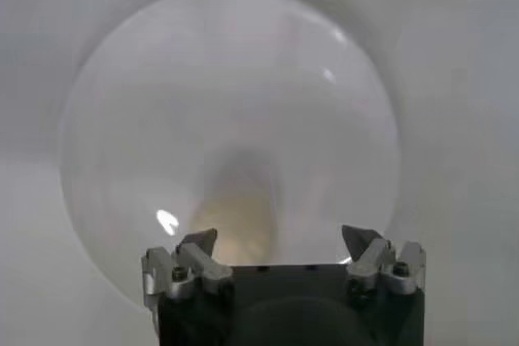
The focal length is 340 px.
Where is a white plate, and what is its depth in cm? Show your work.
Location: (230, 133)
Opposite edges: (61, 168), (387, 99)
Span in pixels = sqrt((387 - 61)**2 + (168 - 99)**2) = 333 px
Physical span ~ 31.6 cm
Depth = focal length * physical span / span in pixels = 340 * 31.6 / 333 = 32.3 cm
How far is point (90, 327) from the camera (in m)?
0.31
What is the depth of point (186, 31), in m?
0.31
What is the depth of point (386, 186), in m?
0.34
